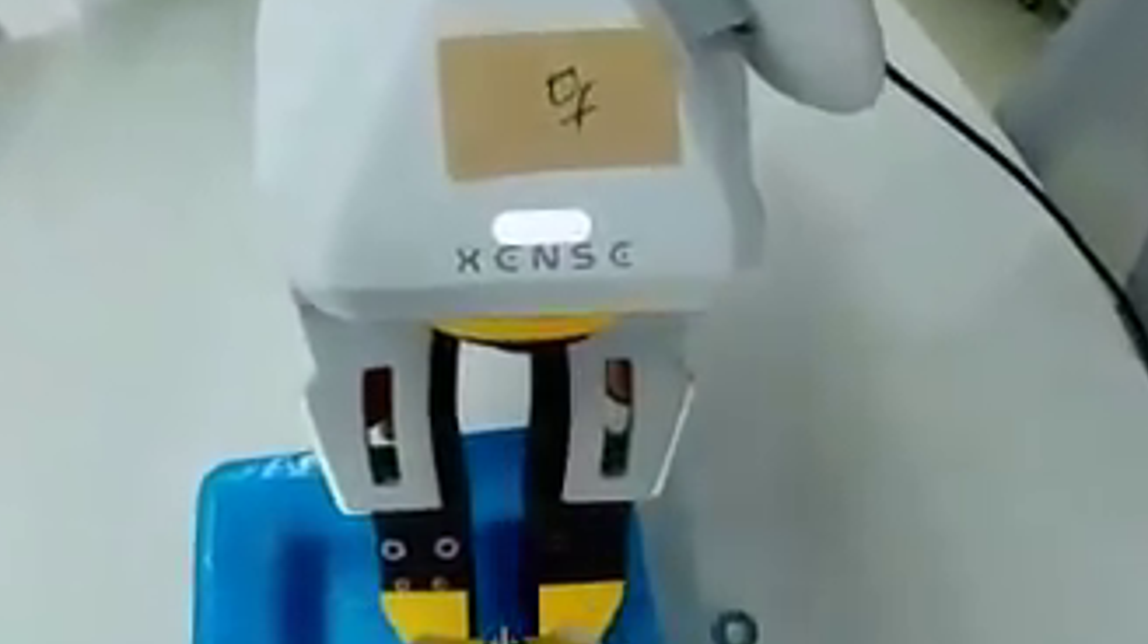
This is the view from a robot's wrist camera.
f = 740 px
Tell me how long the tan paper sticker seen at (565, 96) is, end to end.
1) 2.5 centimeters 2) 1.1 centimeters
1
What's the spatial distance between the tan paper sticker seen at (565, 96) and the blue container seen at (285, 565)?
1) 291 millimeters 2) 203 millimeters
2
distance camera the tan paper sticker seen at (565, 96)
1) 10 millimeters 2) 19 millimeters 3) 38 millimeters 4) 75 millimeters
4
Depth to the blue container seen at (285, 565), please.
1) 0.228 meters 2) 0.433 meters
1
